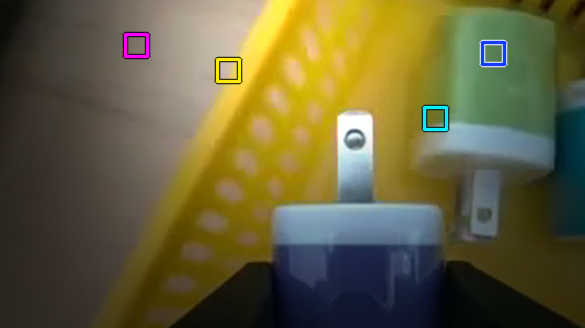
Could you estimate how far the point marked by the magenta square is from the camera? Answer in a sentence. I'd estimate 182 millimeters.
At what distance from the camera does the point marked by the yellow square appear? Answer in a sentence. The point marked by the yellow square sits about 178 millimeters away.
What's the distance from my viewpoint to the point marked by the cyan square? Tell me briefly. Depth: 147 millimeters.
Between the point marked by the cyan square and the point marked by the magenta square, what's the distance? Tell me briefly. About 90 millimeters, straight-line.
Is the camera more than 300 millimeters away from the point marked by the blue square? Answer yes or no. No
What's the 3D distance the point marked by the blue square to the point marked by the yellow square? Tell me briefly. About 73 millimeters apart.
